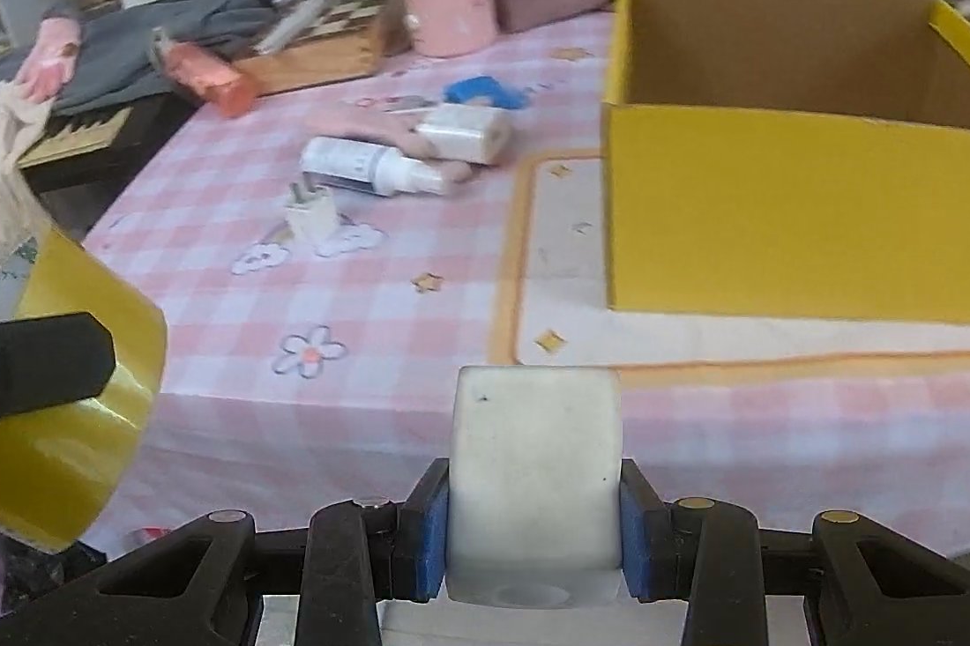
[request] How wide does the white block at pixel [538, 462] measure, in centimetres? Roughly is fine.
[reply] 3 cm
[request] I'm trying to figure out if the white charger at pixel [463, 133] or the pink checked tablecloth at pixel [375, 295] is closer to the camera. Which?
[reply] the pink checked tablecloth
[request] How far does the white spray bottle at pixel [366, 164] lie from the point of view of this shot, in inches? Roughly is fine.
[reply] 16 in
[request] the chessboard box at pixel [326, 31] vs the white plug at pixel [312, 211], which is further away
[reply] the chessboard box
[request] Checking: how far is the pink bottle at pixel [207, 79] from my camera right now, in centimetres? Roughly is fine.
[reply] 55 cm
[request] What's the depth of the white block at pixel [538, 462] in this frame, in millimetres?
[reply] 126 mm
